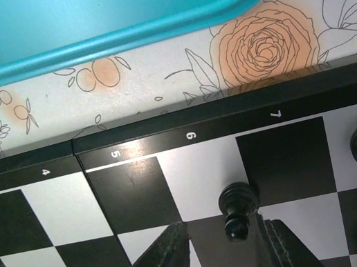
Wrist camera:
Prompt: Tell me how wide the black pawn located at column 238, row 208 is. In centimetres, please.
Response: 1.2 centimetres

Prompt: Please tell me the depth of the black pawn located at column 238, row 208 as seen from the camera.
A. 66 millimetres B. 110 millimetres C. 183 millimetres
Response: B

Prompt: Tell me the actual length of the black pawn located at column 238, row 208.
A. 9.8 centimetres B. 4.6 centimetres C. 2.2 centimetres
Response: C

